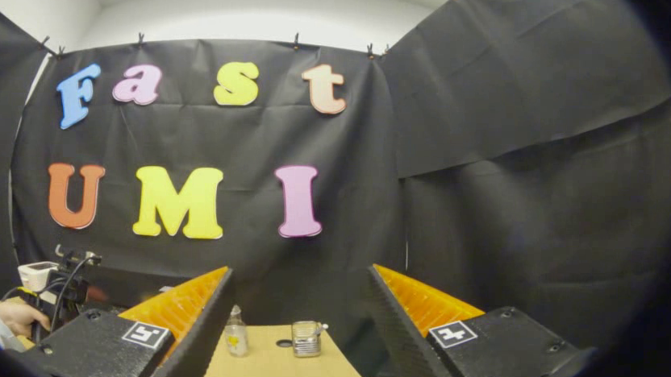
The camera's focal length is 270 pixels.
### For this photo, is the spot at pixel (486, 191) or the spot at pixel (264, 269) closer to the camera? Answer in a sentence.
In this photo, of the spot at pixel (486, 191) and the spot at pixel (264, 269), the one closer to the camera is the spot at pixel (486, 191).

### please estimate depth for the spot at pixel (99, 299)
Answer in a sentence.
Seen from the camera, the spot at pixel (99, 299) lies at a depth of 62.8 cm.

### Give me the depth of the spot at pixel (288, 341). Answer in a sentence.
Relative to the camera, the spot at pixel (288, 341) sits at a depth of 66.8 cm.

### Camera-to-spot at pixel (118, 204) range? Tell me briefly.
The spot at pixel (118, 204) sits 74.2 cm from the camera.

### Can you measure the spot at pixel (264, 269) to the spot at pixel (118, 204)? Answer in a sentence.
The straight-line distance between the spot at pixel (264, 269) and the spot at pixel (118, 204) is 64.4 cm.

